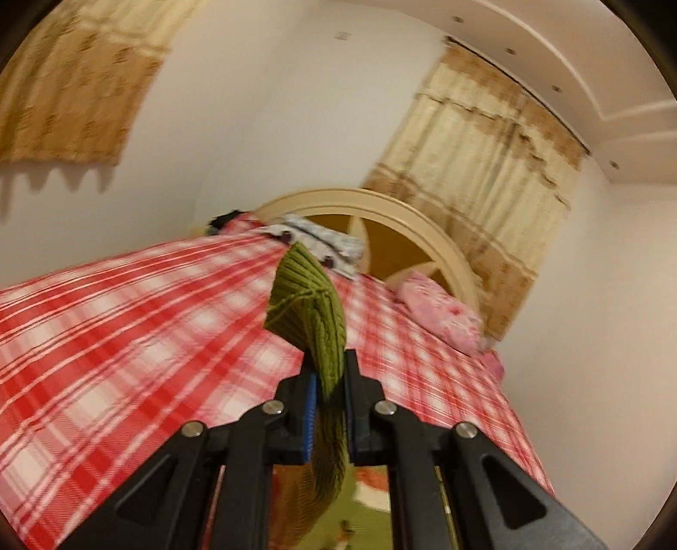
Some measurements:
i need the depth for pixel (264, 124)

around 166 cm

pixel (218, 189) vs pixel (473, 326), which is further away

pixel (218, 189)

How far is pixel (369, 275) from where the picture was taken?

around 174 cm

Can you tell how far pixel (547, 345) is from the camera?

around 165 cm

Distance between pixel (547, 345) and pixel (401, 265) please

around 151 cm

Tell me how far it is between pixel (321, 100) and pixel (218, 189).

around 101 cm

For this image, determine the depth of pixel (321, 100).

around 160 cm

